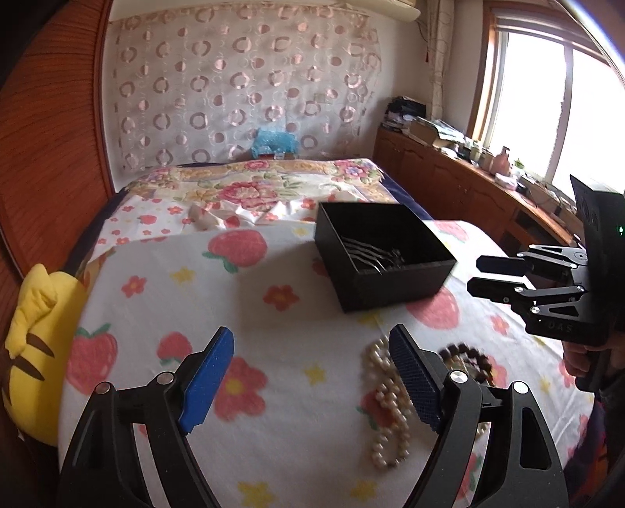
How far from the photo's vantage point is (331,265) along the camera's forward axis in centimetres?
26.2

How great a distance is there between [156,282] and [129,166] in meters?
2.066

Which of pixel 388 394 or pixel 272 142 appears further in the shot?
pixel 272 142

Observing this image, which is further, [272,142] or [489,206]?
[272,142]

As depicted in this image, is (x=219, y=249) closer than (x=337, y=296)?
No

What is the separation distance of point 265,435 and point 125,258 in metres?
0.280

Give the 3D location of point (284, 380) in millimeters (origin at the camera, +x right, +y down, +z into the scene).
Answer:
(-22, 92, 177)

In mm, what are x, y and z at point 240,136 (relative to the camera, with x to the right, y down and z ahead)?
(-596, -1073, 1722)

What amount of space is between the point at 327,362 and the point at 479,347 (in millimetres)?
176

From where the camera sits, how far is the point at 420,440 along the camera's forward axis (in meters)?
0.140

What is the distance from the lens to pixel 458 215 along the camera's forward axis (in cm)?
135.3

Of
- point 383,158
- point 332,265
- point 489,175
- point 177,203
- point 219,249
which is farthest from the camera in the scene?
point 383,158

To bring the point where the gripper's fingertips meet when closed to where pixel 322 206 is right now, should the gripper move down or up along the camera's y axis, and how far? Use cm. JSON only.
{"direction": "up", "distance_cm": 10.3}

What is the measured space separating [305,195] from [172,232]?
0.595 metres

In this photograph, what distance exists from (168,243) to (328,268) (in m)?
0.218

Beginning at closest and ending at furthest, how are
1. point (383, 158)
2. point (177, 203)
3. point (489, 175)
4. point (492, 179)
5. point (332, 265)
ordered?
point (332, 265) < point (177, 203) < point (492, 179) < point (489, 175) < point (383, 158)

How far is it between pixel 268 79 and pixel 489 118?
6.023 ft

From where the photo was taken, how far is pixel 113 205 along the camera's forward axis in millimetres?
749

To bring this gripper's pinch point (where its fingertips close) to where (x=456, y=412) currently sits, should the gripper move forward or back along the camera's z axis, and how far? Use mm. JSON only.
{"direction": "back", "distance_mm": 80}

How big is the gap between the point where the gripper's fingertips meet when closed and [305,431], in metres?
0.089

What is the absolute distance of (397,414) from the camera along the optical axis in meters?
0.156

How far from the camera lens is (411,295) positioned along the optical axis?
0.243 m

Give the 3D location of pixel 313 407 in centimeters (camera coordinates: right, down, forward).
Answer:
(0.1, 10.9, 16.1)

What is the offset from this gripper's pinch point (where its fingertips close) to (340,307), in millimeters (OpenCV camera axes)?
(29, 7, 110)

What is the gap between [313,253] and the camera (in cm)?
30.1

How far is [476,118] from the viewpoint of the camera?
1.310m

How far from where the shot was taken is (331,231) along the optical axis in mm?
247
